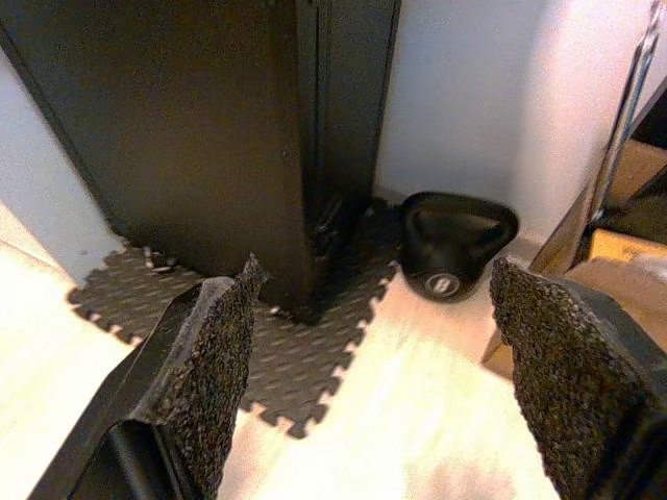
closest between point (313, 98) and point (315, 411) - point (313, 98)
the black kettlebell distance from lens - 813mm
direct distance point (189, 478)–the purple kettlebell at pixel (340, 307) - no purple kettlebell visible
